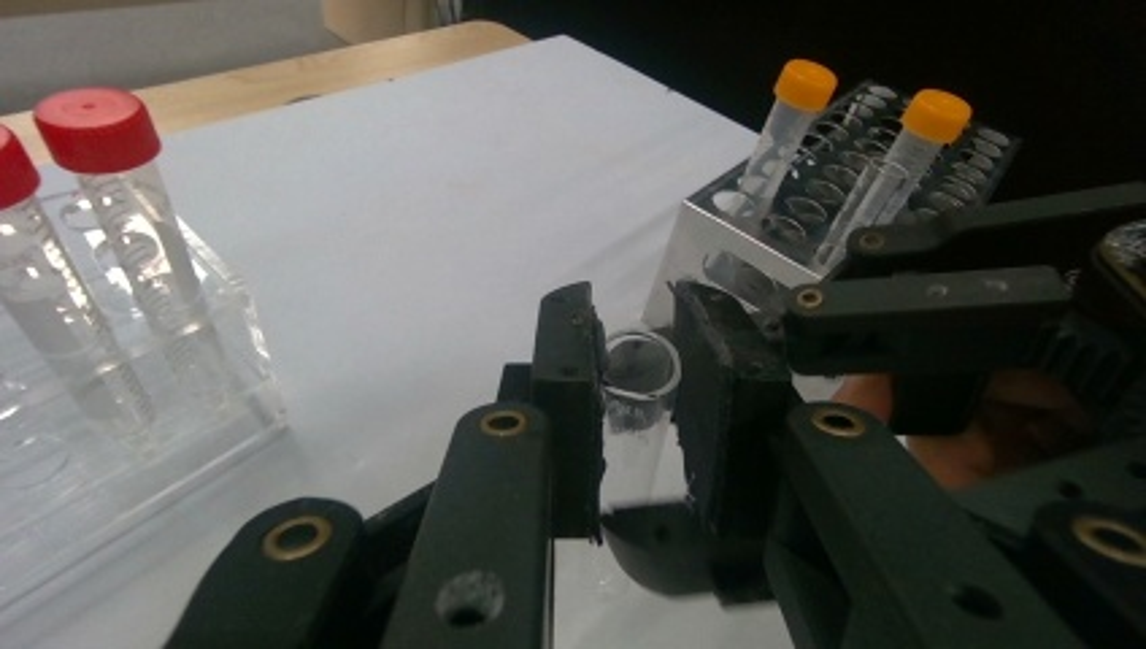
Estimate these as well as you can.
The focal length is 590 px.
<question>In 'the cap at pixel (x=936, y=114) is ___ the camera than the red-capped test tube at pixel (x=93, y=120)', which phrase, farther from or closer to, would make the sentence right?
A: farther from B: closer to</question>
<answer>A: farther from</answer>
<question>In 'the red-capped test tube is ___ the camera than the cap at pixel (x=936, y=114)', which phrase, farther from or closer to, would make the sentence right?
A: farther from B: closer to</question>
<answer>B: closer to</answer>
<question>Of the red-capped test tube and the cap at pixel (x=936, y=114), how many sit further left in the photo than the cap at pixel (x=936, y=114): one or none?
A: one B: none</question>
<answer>A: one</answer>
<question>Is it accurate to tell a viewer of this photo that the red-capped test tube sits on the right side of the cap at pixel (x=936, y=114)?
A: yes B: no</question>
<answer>B: no</answer>
